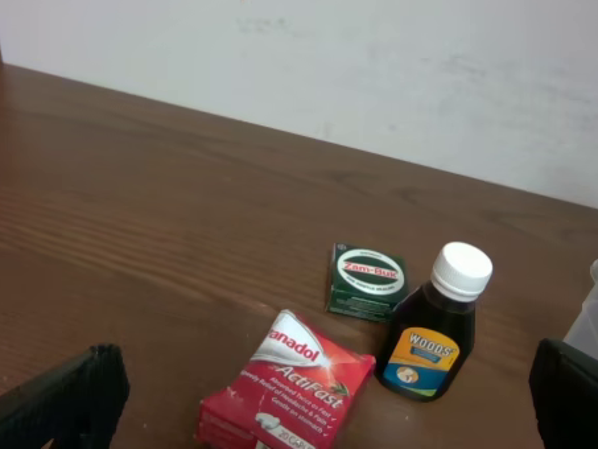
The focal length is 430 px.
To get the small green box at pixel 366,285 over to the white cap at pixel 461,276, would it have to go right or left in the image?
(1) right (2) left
1
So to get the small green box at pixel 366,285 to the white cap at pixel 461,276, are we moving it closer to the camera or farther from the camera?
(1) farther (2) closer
2
